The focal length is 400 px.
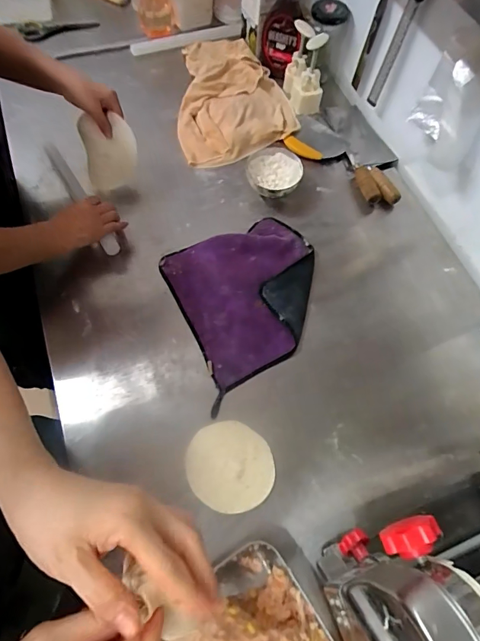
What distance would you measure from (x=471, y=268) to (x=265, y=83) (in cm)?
62.5

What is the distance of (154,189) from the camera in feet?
2.811

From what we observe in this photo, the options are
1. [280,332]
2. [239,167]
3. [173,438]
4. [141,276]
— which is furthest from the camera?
[239,167]

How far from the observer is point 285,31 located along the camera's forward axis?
875 mm

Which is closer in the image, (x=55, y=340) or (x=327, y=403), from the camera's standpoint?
(x=327, y=403)

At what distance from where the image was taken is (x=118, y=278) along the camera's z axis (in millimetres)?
787

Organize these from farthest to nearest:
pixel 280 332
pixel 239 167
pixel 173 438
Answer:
1. pixel 239 167
2. pixel 280 332
3. pixel 173 438

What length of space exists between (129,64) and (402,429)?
1.059 metres

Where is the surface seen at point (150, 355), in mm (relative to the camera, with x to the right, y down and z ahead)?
(-158, 62, 705)

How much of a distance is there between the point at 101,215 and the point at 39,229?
115mm

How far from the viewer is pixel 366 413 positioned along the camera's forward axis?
0.671 m

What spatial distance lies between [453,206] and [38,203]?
35.36 inches

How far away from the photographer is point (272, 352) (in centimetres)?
69.8

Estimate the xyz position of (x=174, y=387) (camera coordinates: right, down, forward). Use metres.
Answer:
(-0.111, 0.113, 0.679)

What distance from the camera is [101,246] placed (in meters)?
0.749

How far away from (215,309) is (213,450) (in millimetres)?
248

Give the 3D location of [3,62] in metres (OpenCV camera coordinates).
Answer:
(-0.424, -0.461, 0.719)

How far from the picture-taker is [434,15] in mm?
691

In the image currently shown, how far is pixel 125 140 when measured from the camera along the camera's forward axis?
0.812 metres

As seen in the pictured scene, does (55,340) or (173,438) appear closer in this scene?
(173,438)

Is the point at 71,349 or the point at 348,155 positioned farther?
the point at 348,155

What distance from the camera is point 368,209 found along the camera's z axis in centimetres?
85.9

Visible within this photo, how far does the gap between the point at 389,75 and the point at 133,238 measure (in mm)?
617
